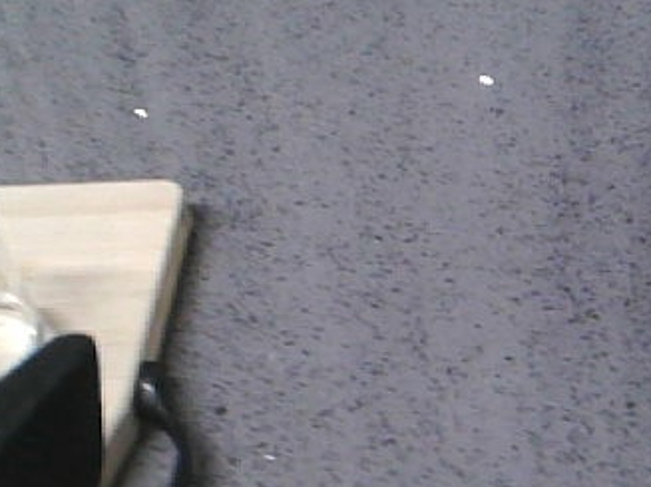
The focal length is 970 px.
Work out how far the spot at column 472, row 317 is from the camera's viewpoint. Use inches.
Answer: 13.0 in from the camera.
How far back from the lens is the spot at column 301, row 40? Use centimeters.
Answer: 46.0 cm.
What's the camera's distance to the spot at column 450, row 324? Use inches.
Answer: The depth is 12.9 in.
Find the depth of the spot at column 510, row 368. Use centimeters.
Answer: It's about 31.3 cm away.
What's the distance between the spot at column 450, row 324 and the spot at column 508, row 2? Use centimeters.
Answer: Straight line: 20.4 cm.
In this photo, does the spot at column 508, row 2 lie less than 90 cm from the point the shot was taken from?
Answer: Yes.
